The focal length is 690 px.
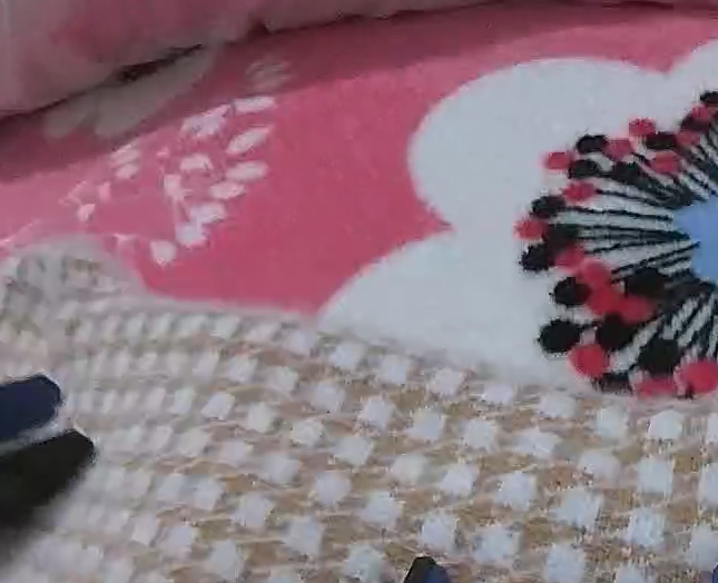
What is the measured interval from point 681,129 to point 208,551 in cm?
18.8

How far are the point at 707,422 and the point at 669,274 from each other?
0.062 metres

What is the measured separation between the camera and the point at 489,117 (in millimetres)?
247

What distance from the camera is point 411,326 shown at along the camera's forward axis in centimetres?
19.3

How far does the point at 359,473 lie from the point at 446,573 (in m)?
0.035

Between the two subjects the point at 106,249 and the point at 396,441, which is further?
the point at 106,249

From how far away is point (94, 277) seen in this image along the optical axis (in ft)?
0.819

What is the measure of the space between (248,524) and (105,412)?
76 millimetres

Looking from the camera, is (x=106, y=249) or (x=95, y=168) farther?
(x=95, y=168)

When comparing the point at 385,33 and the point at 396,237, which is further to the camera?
the point at 385,33

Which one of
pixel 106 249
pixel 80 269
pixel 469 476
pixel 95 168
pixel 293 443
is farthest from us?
pixel 95 168

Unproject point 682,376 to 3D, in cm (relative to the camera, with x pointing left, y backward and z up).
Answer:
(-7.6, -14.8, -1.9)

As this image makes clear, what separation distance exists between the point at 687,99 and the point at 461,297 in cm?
11.0

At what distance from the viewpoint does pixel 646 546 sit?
10.5 centimetres

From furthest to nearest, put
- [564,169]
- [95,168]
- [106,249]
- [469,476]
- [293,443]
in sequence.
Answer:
[95,168]
[106,249]
[564,169]
[293,443]
[469,476]

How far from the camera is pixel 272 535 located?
0.449 feet

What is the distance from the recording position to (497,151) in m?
0.231

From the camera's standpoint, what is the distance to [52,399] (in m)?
0.207

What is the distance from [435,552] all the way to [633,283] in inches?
3.66

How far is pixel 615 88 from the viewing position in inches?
9.12

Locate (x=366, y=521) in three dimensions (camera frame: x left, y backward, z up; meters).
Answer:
(0.000, -0.132, -0.045)

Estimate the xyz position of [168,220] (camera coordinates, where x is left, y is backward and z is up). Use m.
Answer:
(0.085, -0.294, 0.033)

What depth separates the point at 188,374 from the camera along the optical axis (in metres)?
0.184
